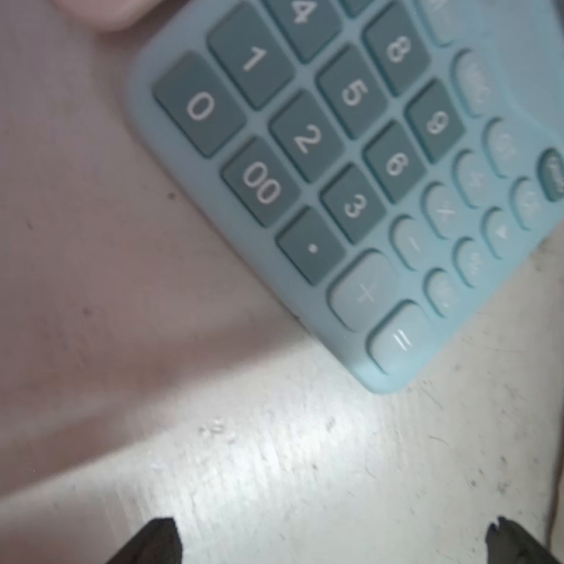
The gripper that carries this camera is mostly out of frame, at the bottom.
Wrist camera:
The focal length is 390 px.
I need to line up with the blue calculator. How far sideways? Report lengths in centimetres. Just the number. Positive means right.
=> +1.6
I'd like to know the vertical offset, gripper frame, from my fingers' line to the blue calculator. Report lengths in centimetres. Just the number. Positive means down.
=> -8.4
